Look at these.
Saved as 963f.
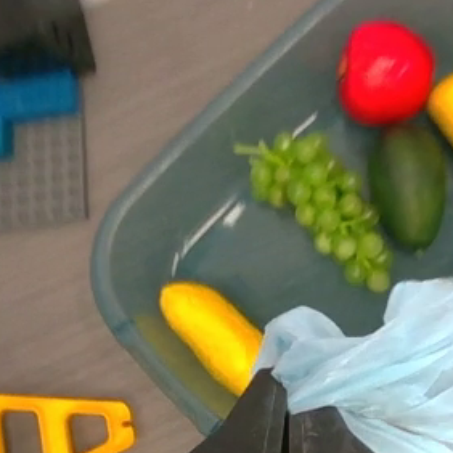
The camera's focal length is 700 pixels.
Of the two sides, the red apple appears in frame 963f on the right.
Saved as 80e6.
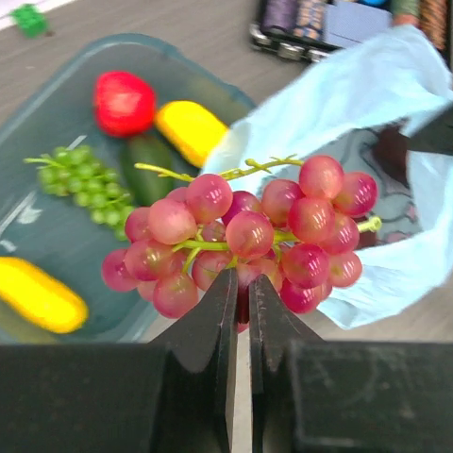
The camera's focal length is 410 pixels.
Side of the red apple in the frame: left.
